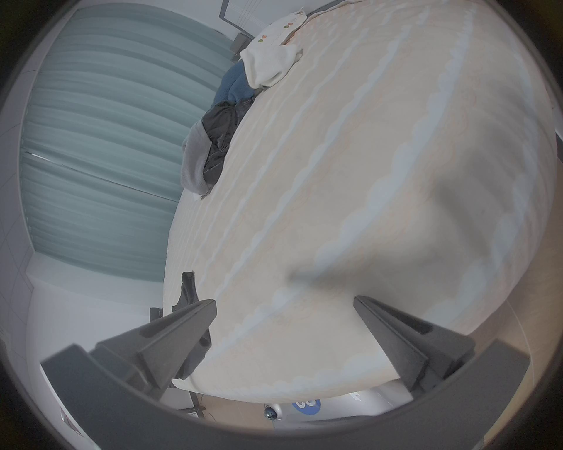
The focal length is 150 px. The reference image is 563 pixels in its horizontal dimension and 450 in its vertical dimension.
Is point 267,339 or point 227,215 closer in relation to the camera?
point 267,339

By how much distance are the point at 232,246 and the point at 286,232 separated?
111 mm

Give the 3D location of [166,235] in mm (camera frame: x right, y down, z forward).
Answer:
(-1491, 130, 1684)

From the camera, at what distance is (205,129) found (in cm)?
34.1

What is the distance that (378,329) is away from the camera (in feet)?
0.20

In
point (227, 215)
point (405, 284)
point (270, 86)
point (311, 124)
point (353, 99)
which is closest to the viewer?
point (405, 284)

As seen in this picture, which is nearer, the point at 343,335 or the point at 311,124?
the point at 343,335

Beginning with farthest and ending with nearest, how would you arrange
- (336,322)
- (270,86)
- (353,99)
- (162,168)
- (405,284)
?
(162,168) > (270,86) > (353,99) > (336,322) > (405,284)

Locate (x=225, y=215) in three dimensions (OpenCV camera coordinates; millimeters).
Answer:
(-103, -18, 268)

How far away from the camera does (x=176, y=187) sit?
4.616 feet

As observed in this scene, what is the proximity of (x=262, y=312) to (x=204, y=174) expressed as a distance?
0.35 metres

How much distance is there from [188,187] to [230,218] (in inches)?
9.14

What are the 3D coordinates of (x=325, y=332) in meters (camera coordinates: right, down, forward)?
(0.032, 0.077, 0.094)

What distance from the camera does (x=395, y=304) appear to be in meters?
0.07

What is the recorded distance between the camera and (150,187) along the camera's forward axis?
1.26 m

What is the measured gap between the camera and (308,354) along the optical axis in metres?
0.10

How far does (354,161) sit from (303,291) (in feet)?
0.37

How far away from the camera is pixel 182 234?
1.998ft

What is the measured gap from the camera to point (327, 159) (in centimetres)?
12.9

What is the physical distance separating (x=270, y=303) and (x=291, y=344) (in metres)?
0.04

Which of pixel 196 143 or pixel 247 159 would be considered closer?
pixel 247 159

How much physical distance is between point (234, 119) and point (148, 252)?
7.397 feet

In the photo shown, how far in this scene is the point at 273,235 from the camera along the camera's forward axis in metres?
0.16
